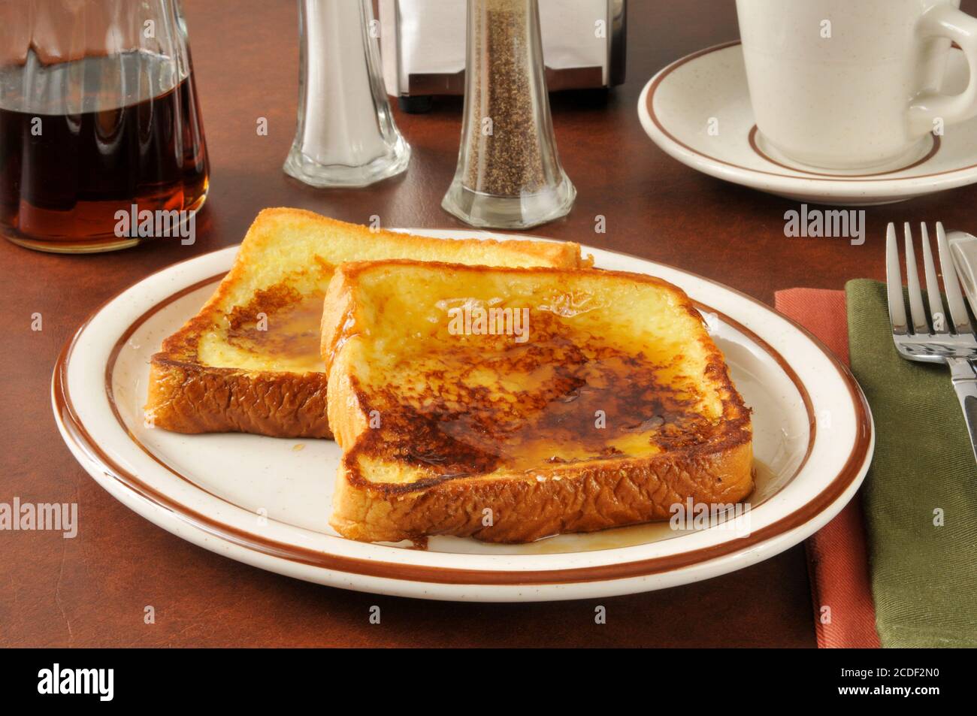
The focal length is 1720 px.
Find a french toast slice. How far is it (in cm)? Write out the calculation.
Pixel: (283, 322)
Edge pixels: (146, 407), (573, 243)
Size in pixels = √((573 − 146)² + (407 − 243)²) = 457 px
Actual size ≈ 16.5 cm
Distance from the camera = focal length × actual size / size in pixels = 1720 × 16.5 / 457 = 62.1 cm
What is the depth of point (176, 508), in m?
0.519
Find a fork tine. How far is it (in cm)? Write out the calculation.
Pixel: (894, 282)
Edge pixels: (889, 224), (899, 332)
Size in pixels = √((899 − 889)² + (332 − 224)²) = 108 px
Actual size ≈ 4.1 cm
Distance from the camera = focal length × actual size / size in pixels = 1720 × 4.1 / 108 = 65.3 cm
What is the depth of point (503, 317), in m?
0.599
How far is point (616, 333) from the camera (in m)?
0.599
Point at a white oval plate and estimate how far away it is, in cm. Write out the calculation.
Pixel: (298, 475)
Edge pixels: (69, 446), (860, 475)
Size in pixels = √((860 − 69)² + (475 − 446)²) = 792 px
Actual size ≈ 25.3 cm
Distance from the camera = focal length × actual size / size in pixels = 1720 × 25.3 / 792 = 54.9 cm
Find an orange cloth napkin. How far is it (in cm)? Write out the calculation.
Pixel: (848, 526)
Edge pixels: (816, 288), (848, 646)
Size in pixels = √((848 − 816)² + (646 − 288)²) = 359 px
Actual size ≈ 11.0 cm
Distance from the camera = focal length × actual size / size in pixels = 1720 × 11.0 / 359 = 52.7 cm
